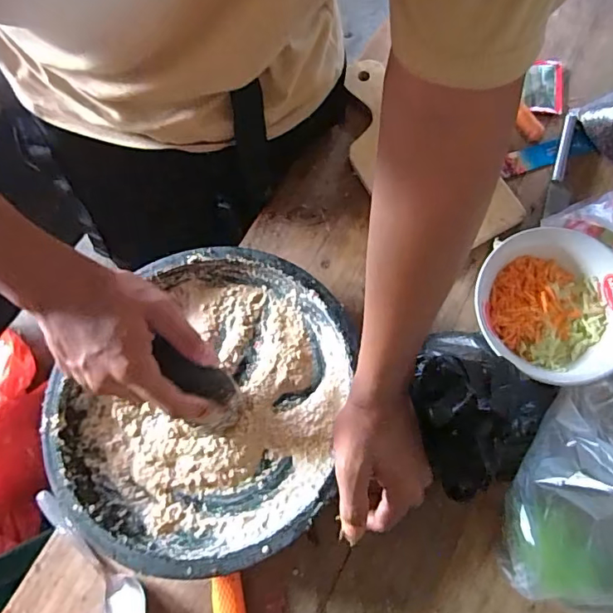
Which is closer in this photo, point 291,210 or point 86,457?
point 86,457

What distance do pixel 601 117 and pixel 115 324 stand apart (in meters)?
0.55

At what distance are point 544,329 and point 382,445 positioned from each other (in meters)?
0.21

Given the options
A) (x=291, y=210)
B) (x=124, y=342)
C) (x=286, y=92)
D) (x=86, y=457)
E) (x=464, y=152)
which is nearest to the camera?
(x=464, y=152)

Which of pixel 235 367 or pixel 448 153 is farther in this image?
pixel 235 367

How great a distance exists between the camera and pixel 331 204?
57.7cm

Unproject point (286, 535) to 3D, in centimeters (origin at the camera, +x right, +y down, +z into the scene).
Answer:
(-1.2, 19.1, 43.3)

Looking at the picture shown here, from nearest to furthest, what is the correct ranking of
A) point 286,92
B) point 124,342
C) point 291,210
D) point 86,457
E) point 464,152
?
1. point 464,152
2. point 124,342
3. point 286,92
4. point 86,457
5. point 291,210

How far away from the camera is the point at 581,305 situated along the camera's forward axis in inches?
18.54

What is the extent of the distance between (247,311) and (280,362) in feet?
0.21

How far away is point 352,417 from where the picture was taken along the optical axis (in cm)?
40.6

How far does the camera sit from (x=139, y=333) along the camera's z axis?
0.41m

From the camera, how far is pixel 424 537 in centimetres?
46.5

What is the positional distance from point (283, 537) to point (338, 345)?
17.1 centimetres

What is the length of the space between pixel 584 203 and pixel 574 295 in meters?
0.10

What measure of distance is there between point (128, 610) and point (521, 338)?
434mm

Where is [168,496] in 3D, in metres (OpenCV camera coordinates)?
(-0.117, 0.169, 0.480)

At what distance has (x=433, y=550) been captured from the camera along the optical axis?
1.510 ft

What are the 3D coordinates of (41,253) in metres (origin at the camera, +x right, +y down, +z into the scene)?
(-0.186, -0.040, 0.391)

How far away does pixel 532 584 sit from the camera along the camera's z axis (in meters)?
0.39

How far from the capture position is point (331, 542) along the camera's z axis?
481mm

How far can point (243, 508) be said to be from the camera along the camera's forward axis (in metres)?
0.47
